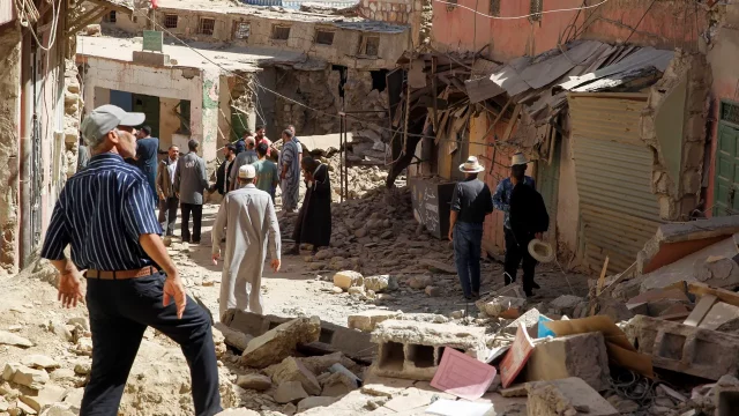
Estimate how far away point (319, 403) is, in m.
7.281
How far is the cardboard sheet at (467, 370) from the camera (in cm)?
663.3
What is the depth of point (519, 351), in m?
6.555
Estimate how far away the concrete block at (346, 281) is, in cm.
1342.2
